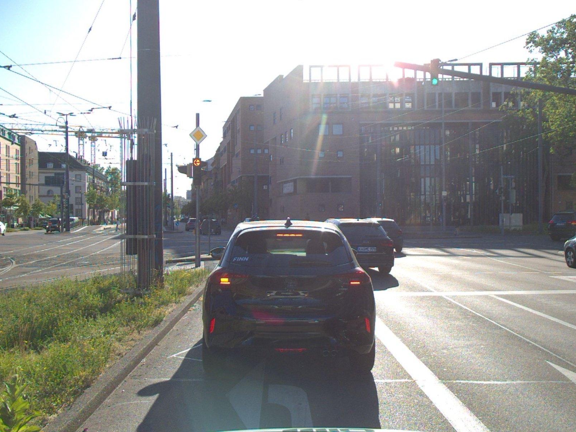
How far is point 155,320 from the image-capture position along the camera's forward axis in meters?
7.84

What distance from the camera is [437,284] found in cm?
1315

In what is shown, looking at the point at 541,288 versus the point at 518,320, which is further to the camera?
the point at 541,288

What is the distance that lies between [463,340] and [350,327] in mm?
2789

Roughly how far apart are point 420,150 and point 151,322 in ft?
220

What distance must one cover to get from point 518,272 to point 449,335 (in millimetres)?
9707

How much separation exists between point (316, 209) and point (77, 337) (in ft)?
223

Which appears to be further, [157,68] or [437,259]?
[437,259]

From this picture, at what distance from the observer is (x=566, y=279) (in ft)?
46.9

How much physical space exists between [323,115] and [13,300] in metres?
65.5

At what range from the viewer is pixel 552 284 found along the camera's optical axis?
13134 mm

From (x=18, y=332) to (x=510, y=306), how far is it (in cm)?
767

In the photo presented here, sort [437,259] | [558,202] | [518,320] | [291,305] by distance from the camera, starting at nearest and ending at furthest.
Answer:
[291,305] → [518,320] → [437,259] → [558,202]

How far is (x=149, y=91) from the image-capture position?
35.4 ft

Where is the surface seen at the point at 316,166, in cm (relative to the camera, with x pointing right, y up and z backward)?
(362, 607, -7468)

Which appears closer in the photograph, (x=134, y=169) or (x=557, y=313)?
(x=557, y=313)

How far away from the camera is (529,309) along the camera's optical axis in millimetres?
9676

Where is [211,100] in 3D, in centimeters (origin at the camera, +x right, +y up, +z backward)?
(-377, 544, -2886)

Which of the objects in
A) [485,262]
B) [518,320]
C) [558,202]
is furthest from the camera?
[558,202]

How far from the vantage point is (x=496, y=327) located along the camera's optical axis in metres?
8.09

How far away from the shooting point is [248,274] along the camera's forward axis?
5.34m

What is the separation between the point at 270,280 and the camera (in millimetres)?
5301

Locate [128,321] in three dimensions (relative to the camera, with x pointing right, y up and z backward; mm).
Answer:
(-2188, -1380, -8024)
